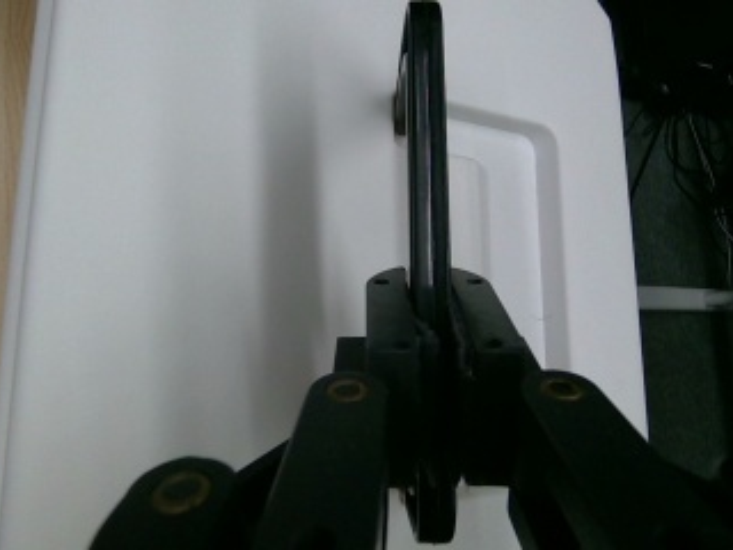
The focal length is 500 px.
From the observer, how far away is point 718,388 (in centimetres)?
141.7

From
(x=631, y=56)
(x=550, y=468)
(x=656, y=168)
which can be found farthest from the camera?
(x=656, y=168)

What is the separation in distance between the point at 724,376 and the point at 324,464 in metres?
1.77

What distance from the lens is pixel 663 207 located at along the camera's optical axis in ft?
4.55

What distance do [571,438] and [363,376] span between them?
3.0 cm

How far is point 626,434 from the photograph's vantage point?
0.06 m

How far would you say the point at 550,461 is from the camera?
60 mm

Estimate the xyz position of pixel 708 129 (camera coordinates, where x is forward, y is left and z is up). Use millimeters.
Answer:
(1487, -1053, 448)

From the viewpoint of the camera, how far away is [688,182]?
1449mm

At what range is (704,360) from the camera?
1.40m

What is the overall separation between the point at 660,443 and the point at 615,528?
1.51 meters

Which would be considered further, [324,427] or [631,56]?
[631,56]

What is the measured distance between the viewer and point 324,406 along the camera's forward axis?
0.222ft

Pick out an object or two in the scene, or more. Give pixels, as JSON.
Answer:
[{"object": "white lid", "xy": [195, 230]}, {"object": "thin handle", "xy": [424, 150]}]

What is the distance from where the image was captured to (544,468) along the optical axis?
63 millimetres

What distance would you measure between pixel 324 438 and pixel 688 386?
1609 millimetres

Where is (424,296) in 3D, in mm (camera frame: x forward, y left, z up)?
(94, -11, -4)

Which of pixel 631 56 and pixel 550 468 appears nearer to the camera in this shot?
pixel 550 468
